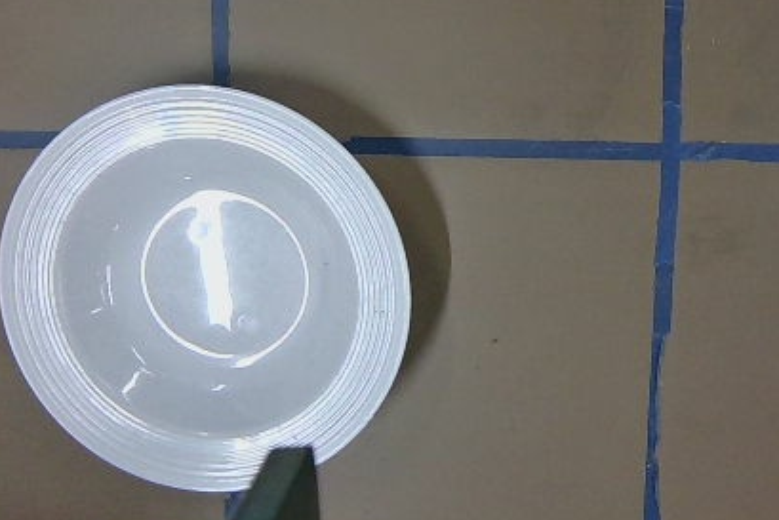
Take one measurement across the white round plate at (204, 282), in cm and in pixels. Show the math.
Actual span ≈ 22.0 cm
Edge pixels: (14, 350), (393, 221)
Apparent span = √((393 − 14)² + (350 − 221)²) = 400 px
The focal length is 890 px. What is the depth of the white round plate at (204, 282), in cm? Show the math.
Distance = focal length × actual span / apparent span = 890 × 22.0 / 400 = 49.0 cm
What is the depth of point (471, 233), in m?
0.491
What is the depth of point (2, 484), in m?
0.528
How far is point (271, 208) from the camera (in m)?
0.487
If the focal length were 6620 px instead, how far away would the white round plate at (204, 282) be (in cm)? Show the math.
Distance = focal length × actual span / apparent span = 6620 × 22.0 / 400 = 364.1 cm
